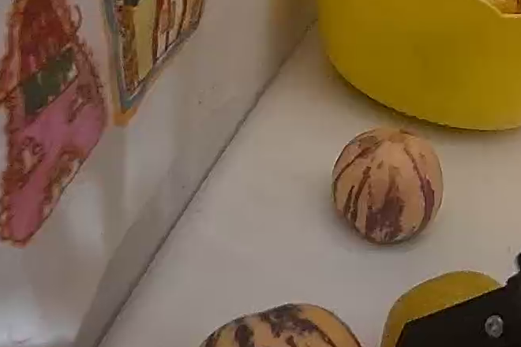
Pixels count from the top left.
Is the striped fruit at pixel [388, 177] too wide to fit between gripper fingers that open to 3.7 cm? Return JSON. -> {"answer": true}
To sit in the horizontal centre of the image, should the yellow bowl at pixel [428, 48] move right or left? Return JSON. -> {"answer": "left"}
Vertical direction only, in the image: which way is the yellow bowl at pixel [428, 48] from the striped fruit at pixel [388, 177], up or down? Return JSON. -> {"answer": "up"}
